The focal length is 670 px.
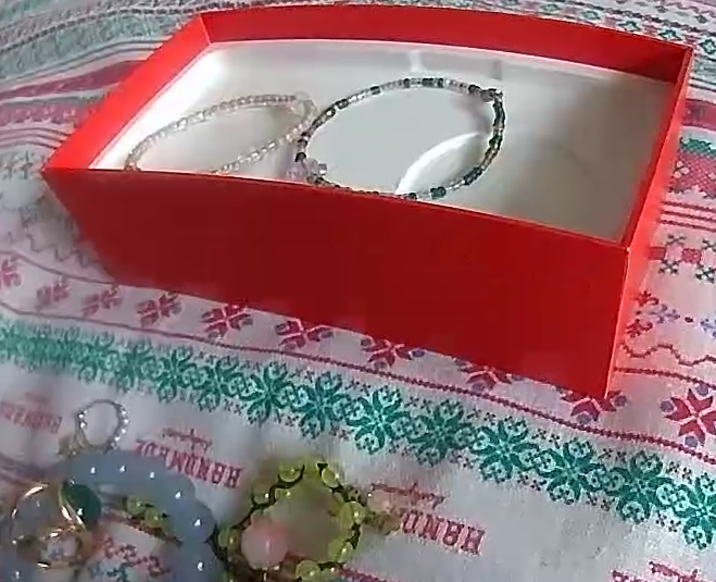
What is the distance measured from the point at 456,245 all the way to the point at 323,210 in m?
0.03

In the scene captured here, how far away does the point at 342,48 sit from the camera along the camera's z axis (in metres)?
0.23

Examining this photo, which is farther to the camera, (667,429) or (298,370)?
(298,370)

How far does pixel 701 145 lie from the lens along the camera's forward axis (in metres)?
0.22

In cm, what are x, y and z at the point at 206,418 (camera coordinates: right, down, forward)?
(-4.5, 3.5, 19.2)

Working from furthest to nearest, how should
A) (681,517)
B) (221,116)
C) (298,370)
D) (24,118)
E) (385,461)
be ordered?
(24,118)
(221,116)
(298,370)
(385,461)
(681,517)

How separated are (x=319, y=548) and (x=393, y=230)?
0.08 m

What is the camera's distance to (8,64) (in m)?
0.40

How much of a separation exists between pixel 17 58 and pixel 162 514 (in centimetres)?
36.3

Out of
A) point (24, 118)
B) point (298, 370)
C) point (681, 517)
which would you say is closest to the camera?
point (681, 517)

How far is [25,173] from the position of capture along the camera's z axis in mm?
289

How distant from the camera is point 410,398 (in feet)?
0.59

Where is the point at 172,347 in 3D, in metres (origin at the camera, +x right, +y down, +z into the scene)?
(-0.060, 0.016, 0.212)

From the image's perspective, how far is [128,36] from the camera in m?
0.34

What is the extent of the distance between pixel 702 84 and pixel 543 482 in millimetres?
174

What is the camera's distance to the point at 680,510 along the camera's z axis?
141mm

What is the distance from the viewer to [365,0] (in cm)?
30.0

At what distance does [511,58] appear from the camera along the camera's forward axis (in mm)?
204

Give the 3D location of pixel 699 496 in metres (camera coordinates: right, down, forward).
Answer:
(0.083, 0.047, 0.142)

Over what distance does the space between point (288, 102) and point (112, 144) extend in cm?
6.3

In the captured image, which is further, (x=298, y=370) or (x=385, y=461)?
(x=298, y=370)

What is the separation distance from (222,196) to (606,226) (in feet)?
0.32

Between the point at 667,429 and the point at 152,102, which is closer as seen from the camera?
the point at 667,429
